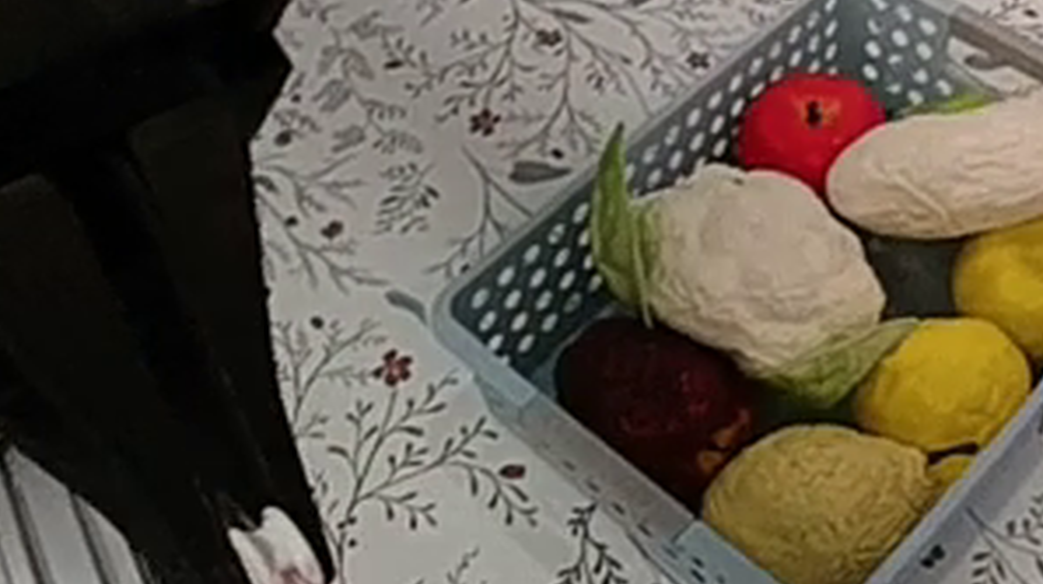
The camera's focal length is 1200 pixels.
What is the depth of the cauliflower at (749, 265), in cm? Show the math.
Actual size ≈ 12.9 cm
Edges: (599, 183), (891, 343)
Size in the image = √((891 − 599)² + (343 − 183)²) = 333 px
Depth = focal length × actual size / size in the image = 1200 × 12.9 / 333 = 46.5 cm
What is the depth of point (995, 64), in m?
0.52
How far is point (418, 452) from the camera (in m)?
0.53
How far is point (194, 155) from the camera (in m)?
0.18
